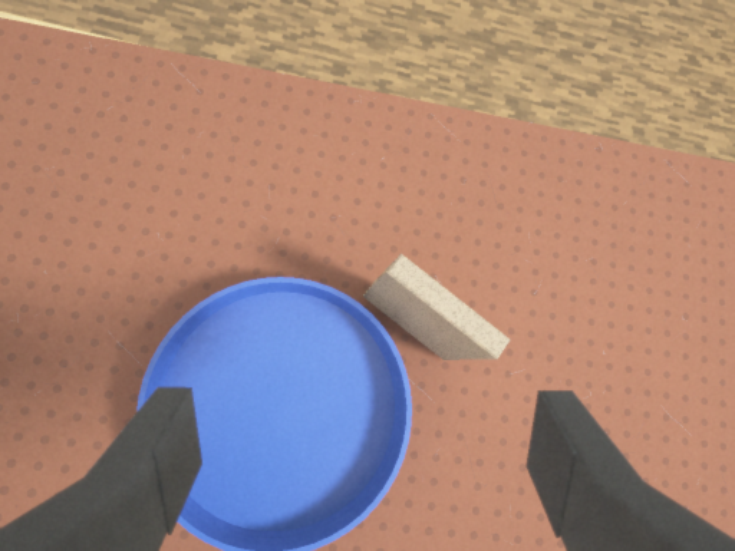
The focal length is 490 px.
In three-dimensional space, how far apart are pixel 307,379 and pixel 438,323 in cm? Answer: 8.1 centimetres
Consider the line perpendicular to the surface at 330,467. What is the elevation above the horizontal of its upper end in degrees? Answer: 90 deg
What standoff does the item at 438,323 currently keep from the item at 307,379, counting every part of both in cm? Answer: 0.8 centimetres
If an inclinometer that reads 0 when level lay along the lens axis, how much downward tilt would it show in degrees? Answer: 77 deg
